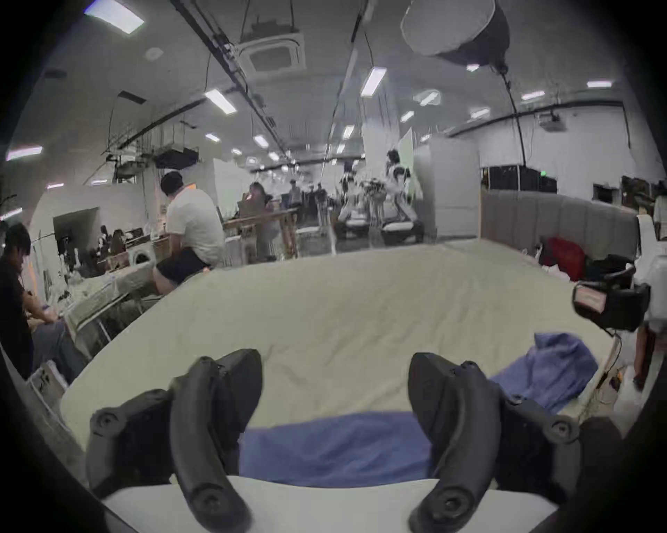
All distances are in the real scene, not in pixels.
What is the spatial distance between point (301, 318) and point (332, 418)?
32.2cm

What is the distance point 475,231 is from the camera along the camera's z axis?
9.702ft

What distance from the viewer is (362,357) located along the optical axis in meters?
0.375

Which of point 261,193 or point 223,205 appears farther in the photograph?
point 223,205

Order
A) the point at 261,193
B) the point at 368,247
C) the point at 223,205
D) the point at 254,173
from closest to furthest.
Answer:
the point at 261,193
the point at 368,247
the point at 223,205
the point at 254,173

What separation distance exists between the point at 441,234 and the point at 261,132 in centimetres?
680.2

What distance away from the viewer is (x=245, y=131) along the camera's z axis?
220.08 inches

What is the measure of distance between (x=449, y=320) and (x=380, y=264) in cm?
48.6

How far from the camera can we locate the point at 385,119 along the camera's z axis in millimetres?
4848

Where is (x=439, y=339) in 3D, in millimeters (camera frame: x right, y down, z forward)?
(236, 163, 387)

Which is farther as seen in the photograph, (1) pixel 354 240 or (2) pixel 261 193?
(1) pixel 354 240

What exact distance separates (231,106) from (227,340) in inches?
197.66

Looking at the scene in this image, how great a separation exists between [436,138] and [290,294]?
3.396 meters

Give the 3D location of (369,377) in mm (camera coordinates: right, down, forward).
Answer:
(64, 202, 324)

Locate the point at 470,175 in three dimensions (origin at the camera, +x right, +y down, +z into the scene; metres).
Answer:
(2.345, -1.585, 2.642)

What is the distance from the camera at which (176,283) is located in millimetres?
1142

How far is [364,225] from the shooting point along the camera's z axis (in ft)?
12.318

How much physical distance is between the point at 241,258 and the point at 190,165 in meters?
5.621

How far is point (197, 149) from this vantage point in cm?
519.8

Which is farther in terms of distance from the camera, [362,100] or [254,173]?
[254,173]

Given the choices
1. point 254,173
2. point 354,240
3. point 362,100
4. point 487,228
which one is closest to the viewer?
point 487,228

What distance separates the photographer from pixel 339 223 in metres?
3.772

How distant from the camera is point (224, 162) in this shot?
6073 millimetres
